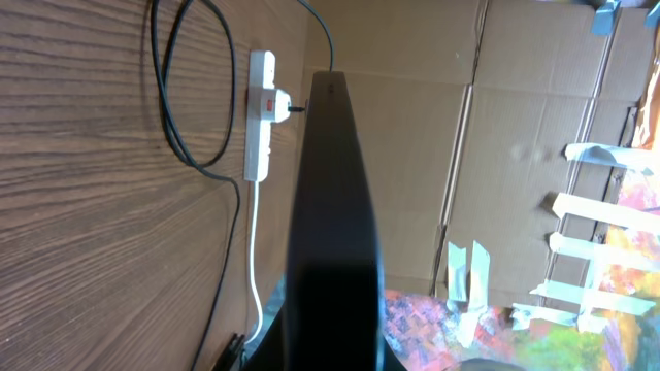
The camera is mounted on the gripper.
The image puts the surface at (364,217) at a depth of 7.6 cm.
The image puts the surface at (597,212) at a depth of 88.6 cm.
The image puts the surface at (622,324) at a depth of 92.5 cm.
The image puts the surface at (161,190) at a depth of 32.3 cm.
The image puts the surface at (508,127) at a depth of 87.9 cm.
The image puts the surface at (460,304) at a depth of 97.2 cm.
